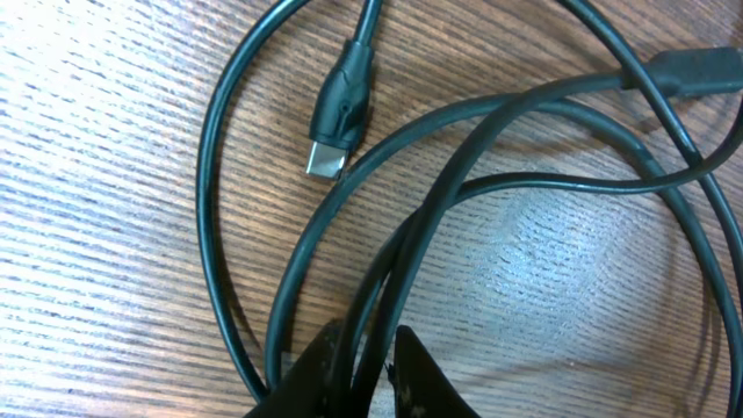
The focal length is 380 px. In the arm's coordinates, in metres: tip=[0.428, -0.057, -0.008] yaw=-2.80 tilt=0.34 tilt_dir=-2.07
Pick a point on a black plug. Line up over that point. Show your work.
Black plug: pixel (341, 105)
Spot straight below the gripper: (364, 333)
Error right in the picture ≈ -0.007 m
Error up in the picture ≈ 0.059 m
Picture right, in the arm's axes = (cos(yaw), sin(yaw)) = (cos(-2.80), sin(-2.80)) = (-0.942, -0.335)
Picture up, in the arm's axes = (-sin(yaw), cos(yaw)) = (0.335, -0.942)
Move = error right × picture right + error up × picture up = -0.007 × (-0.942, -0.335) + 0.059 × (0.335, -0.942) = (0.026, -0.053) m
Target = tip + move = (0.428, -0.057) + (0.026, -0.053) = (0.454, -0.110) m
Distance to move = √(0.026² + (-0.053)²) = 0.059 m
Already lined up (within 0.02 m)? 0.059 ≥ 0.02, so no
